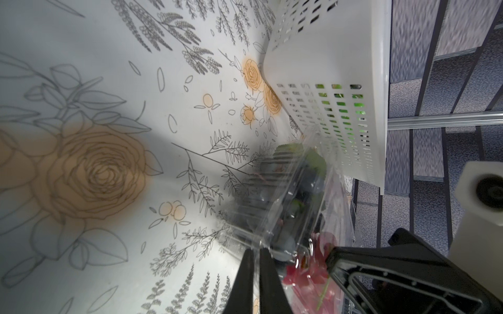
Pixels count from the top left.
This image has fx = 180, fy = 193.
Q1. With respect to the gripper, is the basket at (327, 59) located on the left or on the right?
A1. right

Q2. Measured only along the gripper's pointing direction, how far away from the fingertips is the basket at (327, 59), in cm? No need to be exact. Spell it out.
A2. eight centimetres

